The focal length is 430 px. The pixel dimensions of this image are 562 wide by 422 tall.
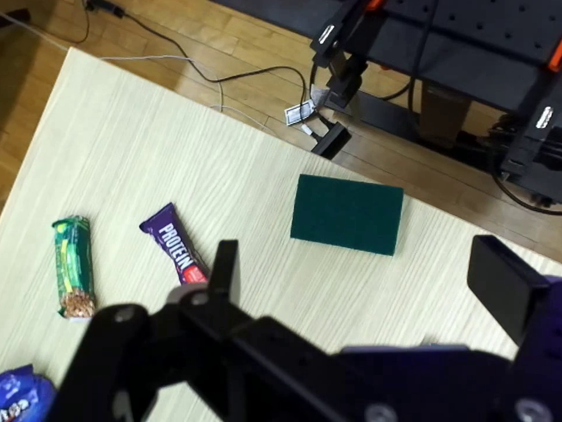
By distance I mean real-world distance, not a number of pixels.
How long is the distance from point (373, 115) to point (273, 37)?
0.427 metres

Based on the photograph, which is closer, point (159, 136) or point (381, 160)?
point (159, 136)

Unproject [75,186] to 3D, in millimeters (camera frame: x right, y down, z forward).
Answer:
(-276, -33, 568)

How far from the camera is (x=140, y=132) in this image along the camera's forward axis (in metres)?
0.542

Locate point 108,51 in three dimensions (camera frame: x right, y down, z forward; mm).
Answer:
(-608, -563, 1492)

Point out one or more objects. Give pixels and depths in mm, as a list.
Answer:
- green bar [72, 267]: 533 mm
- sponge [347, 215]: 440 mm
- black perforated platform [482, 64]: 392 mm
- purple protein bar [175, 243]: 488 mm
- blue packet [10, 395]: 535 mm

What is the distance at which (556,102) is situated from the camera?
0.337 meters

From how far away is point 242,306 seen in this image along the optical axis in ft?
1.608

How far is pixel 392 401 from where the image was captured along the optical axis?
0.071 meters

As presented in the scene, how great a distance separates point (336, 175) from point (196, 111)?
0.193 metres

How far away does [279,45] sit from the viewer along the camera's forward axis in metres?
1.290

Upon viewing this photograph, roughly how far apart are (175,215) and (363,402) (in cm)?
46.0

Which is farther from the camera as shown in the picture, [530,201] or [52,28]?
[52,28]

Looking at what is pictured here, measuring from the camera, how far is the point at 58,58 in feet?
5.104

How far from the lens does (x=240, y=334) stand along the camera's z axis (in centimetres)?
9.2

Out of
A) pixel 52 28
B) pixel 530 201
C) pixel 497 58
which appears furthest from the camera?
pixel 52 28

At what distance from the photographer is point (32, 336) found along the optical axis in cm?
57.8

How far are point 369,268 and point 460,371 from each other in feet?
1.209
